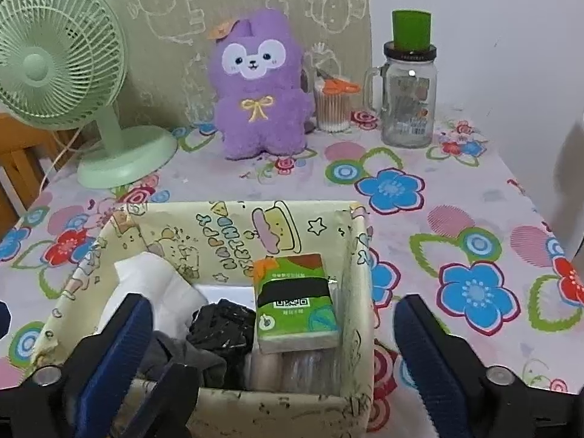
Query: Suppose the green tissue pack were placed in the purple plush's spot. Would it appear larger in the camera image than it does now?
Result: No.
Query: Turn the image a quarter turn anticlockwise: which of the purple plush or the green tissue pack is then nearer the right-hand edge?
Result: The green tissue pack.
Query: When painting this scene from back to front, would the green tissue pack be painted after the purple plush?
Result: Yes.
